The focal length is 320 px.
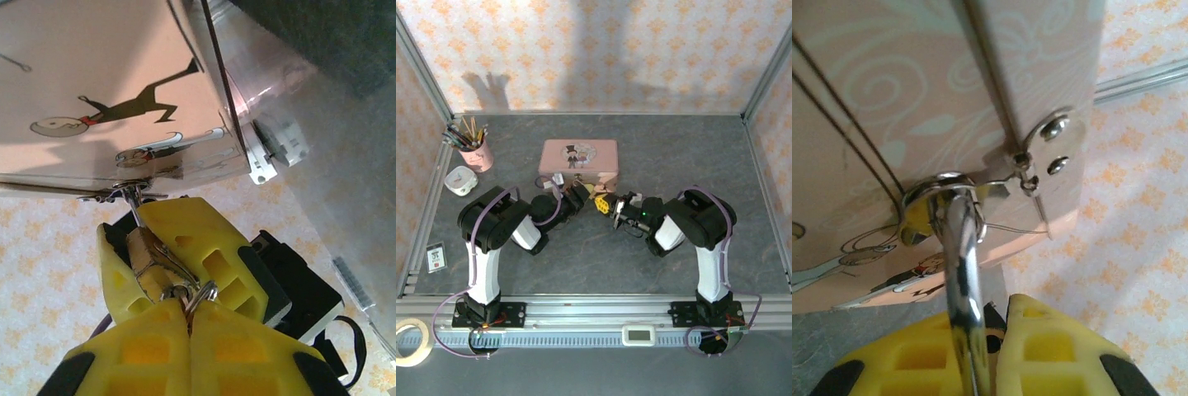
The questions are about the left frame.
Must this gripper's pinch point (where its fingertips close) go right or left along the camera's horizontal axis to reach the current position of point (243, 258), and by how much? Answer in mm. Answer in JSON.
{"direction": "right", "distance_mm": 18}

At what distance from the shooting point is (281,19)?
0.16m

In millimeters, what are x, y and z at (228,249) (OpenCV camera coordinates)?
(11, 18, 114)

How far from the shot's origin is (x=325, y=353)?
0.22 m

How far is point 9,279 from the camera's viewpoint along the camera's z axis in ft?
2.72

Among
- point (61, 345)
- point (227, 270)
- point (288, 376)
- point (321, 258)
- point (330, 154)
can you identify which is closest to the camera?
point (288, 376)

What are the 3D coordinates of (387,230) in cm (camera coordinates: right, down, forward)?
(11.1, 1.9, 19.1)

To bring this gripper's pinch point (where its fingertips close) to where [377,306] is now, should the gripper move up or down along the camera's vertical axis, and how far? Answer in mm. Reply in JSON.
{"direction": "down", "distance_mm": 99}

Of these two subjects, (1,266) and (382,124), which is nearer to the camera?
(382,124)

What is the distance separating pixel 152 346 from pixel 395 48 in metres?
0.10

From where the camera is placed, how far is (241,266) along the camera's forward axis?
0.381 feet

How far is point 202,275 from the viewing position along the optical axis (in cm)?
10.8

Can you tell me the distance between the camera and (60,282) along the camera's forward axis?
79.6 centimetres

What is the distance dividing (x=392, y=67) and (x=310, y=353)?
0.09 metres

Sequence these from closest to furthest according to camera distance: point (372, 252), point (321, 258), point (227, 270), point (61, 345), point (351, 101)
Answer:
point (227, 270)
point (351, 101)
point (372, 252)
point (321, 258)
point (61, 345)

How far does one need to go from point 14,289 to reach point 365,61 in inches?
36.96

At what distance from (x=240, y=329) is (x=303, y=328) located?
7.7 cm

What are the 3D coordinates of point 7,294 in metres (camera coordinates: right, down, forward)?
(-0.501, 0.252, 0.831)

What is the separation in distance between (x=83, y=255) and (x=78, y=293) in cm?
9.5

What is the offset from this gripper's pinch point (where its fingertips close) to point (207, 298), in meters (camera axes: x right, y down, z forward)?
(0.004, -0.005, 0.000)

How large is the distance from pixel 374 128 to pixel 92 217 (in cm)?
73.3

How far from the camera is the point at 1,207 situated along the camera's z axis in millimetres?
840

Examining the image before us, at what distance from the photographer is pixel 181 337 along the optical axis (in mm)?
70

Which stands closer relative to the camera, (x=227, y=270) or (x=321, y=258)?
(x=227, y=270)

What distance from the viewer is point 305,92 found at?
0.614 ft

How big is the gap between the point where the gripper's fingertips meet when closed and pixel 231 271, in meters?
0.03

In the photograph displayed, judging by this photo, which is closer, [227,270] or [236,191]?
[227,270]
